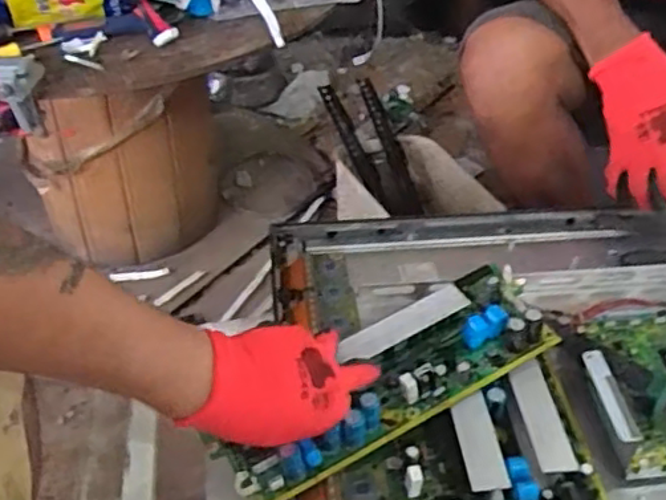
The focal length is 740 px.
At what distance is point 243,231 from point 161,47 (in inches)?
19.67

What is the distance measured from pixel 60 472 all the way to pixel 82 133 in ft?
1.544

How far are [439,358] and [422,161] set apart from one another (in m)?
0.719

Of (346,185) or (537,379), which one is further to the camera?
(346,185)

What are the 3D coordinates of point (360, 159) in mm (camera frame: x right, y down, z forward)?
(46, -153, 1245)

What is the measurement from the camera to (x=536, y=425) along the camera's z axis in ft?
2.021

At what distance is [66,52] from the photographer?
81.3 cm

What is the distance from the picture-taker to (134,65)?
79.4 cm

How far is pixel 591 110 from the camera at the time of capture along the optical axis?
872mm

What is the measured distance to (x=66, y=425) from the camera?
1.074 metres

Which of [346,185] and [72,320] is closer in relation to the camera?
[72,320]

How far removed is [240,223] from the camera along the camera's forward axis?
1306 millimetres

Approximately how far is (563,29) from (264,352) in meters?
0.558

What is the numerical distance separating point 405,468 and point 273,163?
904 millimetres

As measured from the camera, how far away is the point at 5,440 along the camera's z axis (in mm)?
575

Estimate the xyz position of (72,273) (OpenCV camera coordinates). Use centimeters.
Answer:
(-16.0, 1.5, 45.7)

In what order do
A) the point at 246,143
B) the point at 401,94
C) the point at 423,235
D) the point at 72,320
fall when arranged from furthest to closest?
the point at 401,94 > the point at 246,143 > the point at 423,235 > the point at 72,320

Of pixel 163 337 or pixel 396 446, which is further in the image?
pixel 396 446

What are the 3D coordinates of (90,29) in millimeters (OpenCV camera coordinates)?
(-274, -249, 832)

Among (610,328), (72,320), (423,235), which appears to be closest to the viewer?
(72,320)

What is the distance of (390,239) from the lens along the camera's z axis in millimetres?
840

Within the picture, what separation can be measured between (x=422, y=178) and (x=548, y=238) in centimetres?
48.3

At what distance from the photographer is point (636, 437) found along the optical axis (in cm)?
59.3
